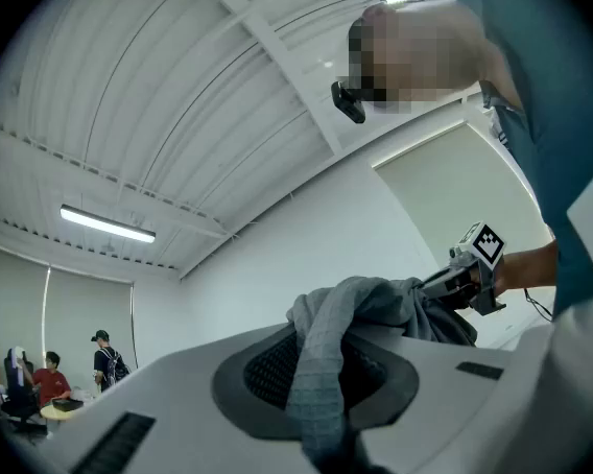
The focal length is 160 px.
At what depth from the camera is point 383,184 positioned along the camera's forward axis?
4.508ft

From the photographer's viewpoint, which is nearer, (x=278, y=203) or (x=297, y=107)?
(x=297, y=107)

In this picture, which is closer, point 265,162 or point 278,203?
point 265,162

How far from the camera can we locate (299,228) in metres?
1.775

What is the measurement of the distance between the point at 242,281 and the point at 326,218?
1382mm

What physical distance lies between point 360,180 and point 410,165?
0.611m

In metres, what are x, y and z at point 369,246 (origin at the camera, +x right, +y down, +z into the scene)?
(0.640, 0.086, 1.306)

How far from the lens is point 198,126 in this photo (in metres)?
1.092

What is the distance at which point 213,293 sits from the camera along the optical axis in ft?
7.747

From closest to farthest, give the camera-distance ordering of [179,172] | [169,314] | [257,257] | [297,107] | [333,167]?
[297,107], [179,172], [333,167], [257,257], [169,314]

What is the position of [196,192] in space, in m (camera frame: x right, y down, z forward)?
(-1.178, -0.526, 1.677)

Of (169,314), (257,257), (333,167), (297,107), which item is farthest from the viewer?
(169,314)

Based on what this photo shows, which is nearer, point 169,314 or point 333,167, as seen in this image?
point 333,167

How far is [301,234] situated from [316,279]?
0.525 m

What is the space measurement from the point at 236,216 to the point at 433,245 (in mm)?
2343

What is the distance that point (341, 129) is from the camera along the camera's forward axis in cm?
145.9

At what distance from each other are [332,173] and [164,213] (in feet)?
6.622

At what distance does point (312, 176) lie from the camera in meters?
1.746

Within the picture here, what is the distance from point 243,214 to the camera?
6.874 feet

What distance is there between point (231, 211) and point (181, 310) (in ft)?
7.997

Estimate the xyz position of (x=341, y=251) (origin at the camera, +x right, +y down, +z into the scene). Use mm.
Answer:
(425, 132, 1434)

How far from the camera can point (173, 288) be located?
2796 millimetres

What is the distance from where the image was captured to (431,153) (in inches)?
50.50
